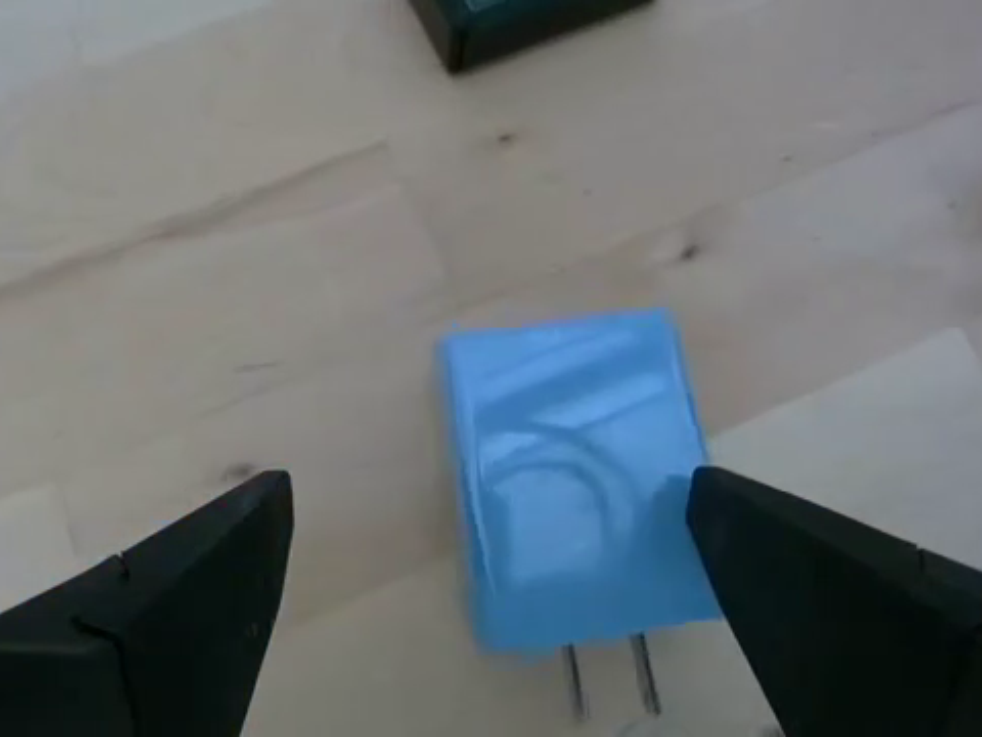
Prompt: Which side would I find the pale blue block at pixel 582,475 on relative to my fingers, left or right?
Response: Right

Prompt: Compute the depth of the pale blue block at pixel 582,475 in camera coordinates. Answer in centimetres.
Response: About 11.3 centimeters

